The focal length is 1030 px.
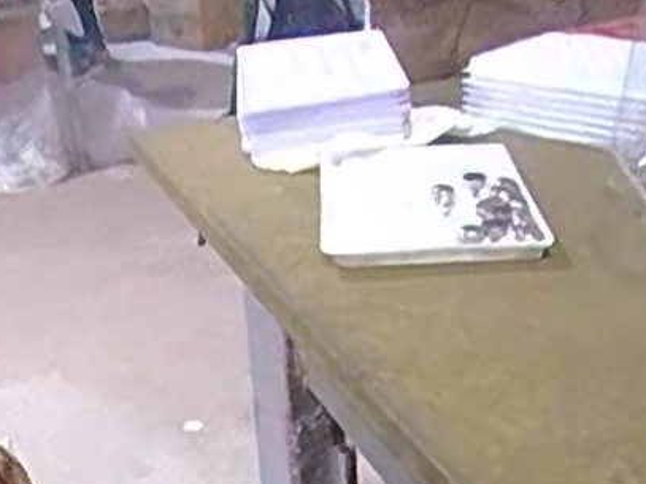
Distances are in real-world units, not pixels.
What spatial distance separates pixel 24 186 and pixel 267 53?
85.83 inches

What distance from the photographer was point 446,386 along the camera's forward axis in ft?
1.13

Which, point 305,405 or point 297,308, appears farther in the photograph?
point 305,405

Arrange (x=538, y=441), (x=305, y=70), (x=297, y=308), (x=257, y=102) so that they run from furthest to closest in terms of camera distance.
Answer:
(x=305, y=70) → (x=257, y=102) → (x=297, y=308) → (x=538, y=441)

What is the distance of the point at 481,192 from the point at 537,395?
6.56 inches

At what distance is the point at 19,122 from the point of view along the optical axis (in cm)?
279.0

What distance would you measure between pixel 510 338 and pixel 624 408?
0.06 m

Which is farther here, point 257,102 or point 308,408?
point 308,408

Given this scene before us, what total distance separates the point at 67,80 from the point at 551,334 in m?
2.64

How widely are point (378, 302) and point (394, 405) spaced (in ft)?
0.27

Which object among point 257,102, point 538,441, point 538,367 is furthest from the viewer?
point 257,102

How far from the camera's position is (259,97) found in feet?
1.89

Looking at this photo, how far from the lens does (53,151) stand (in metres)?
2.73

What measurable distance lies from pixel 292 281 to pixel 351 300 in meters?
0.03

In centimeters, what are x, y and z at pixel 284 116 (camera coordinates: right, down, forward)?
(-2.1, -6.8, 56.3)

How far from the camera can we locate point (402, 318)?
39.2 centimetres

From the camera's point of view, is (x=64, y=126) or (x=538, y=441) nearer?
(x=538, y=441)

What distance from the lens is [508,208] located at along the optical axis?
1.511ft

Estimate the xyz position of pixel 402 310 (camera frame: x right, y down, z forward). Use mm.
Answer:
(30, 26, 397)

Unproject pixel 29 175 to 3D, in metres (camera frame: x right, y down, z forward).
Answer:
(-0.781, -0.178, 2.708)

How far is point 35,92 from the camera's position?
283.5cm

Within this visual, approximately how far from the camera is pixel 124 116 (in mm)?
2786

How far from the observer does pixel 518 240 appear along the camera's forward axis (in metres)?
0.43
